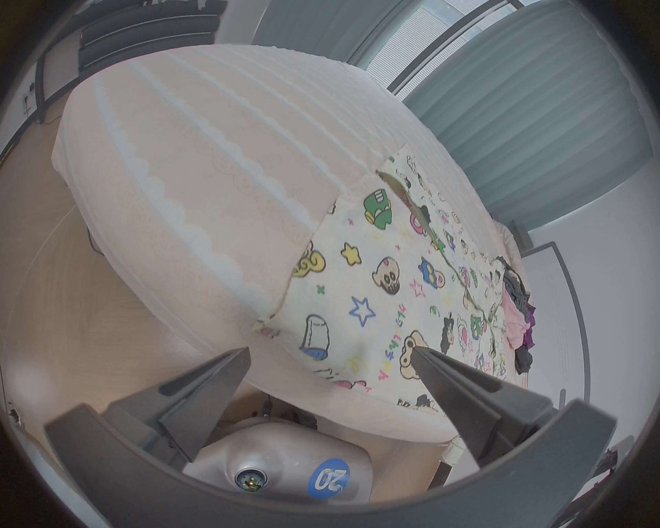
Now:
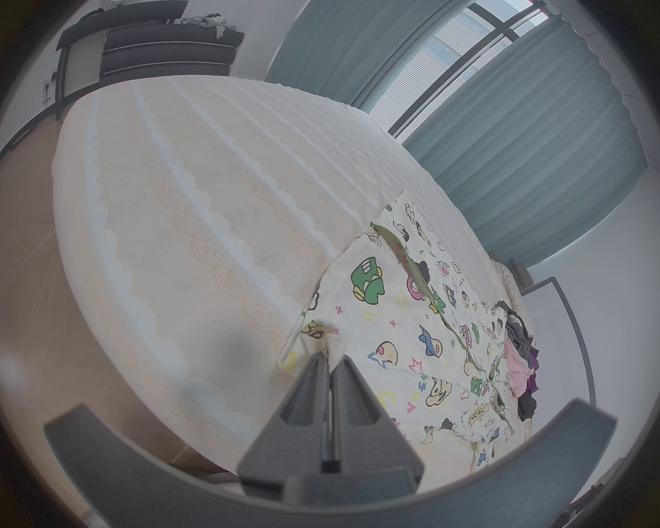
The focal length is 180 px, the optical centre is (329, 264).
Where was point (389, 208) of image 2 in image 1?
[392, 159]
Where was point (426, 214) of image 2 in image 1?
[426, 168]
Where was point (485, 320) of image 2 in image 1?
[483, 269]
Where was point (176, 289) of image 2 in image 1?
[226, 215]
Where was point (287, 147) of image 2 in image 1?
[296, 105]
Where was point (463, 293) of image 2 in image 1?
[462, 241]
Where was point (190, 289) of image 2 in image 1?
[238, 214]
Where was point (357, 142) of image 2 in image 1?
[357, 99]
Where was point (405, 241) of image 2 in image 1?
[408, 188]
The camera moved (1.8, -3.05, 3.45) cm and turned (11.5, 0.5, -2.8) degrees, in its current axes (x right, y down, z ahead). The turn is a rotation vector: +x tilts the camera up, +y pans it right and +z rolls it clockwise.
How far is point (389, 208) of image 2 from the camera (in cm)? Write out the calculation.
In image 1: (392, 159)
Lens distortion: too large to triangulate
Depth by eye ≈ 30.1 cm
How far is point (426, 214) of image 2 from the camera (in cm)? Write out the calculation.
In image 1: (426, 168)
Lens distortion: too large to triangulate
Depth by eye ≈ 45.9 cm
